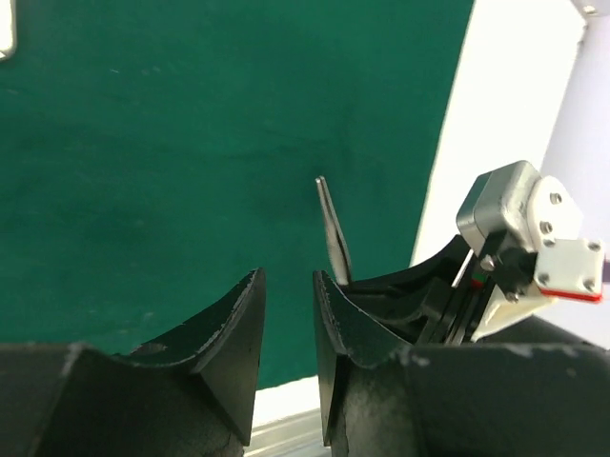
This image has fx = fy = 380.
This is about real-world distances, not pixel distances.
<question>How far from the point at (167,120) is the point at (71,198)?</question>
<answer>I'd say 9.6 centimeters.</answer>
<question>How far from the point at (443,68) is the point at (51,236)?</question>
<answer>I'd say 48.3 centimeters.</answer>
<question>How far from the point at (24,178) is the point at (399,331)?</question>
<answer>I'd say 27.6 centimeters.</answer>
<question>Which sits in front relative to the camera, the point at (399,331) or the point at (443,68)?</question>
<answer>The point at (399,331), it seems.</answer>
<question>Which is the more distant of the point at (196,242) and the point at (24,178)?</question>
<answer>The point at (196,242) is further away.</answer>
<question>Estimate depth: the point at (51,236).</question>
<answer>Looks like 28.1 centimeters.</answer>
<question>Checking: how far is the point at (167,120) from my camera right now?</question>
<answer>I'd say 30.8 centimeters.</answer>
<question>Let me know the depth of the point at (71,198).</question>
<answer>Somewhere near 28.2 centimeters.</answer>
